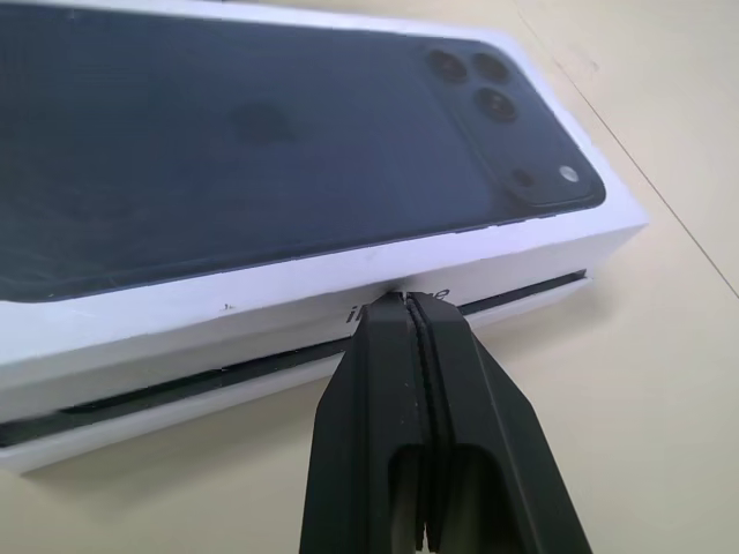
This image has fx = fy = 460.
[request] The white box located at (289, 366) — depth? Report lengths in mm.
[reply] I'd say 103 millimetres.
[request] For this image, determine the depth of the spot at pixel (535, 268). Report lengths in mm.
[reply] Around 125 millimetres.
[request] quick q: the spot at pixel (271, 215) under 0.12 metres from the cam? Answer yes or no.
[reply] Yes.
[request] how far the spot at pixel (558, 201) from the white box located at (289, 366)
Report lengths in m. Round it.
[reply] Close to 0.08 metres.
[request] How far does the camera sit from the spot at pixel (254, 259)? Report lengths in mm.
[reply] About 86 millimetres.
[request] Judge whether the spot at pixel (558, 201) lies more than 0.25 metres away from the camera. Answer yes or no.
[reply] No.
